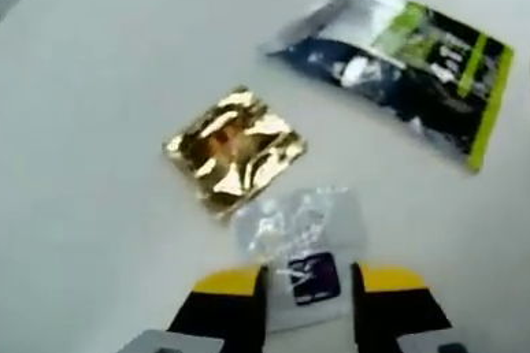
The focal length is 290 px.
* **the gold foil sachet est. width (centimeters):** 5.9
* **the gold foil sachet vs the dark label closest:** dark label
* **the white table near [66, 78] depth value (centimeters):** 20.6
